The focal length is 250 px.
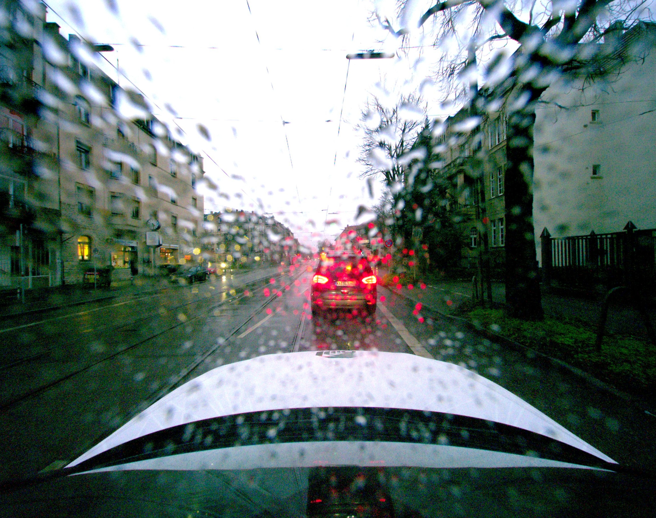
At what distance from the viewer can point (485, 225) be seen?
650cm

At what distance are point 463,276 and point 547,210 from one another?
7.83m

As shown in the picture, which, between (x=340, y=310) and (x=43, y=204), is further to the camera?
(x=43, y=204)

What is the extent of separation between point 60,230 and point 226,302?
1552 centimetres

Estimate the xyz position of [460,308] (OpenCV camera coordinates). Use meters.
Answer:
(3.74, 1.47, 7.19)

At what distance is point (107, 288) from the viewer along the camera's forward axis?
611 inches

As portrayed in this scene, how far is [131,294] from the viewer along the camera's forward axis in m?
13.9

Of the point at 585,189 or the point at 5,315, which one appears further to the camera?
the point at 585,189

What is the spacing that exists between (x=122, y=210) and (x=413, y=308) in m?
25.0

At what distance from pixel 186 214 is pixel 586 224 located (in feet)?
134

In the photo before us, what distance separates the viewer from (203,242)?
123ft

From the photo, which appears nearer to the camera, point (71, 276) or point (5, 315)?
point (5, 315)

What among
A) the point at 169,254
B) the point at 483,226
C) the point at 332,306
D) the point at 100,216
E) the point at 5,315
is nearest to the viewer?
the point at 332,306

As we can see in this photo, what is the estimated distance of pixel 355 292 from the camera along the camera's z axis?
618 centimetres

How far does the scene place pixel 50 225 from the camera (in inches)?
633

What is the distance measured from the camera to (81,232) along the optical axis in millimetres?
18241

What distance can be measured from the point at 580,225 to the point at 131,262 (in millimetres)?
37319

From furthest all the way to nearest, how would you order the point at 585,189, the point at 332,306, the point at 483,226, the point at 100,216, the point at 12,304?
the point at 100,216 > the point at 585,189 > the point at 12,304 > the point at 483,226 > the point at 332,306

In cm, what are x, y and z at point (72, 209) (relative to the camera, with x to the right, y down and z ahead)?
(-1861, -341, 1753)

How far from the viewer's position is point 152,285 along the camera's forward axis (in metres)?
18.0

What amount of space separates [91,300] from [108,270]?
6261 millimetres

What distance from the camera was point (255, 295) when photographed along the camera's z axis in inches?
429

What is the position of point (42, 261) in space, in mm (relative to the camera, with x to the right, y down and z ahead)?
(-18768, 261, 15899)
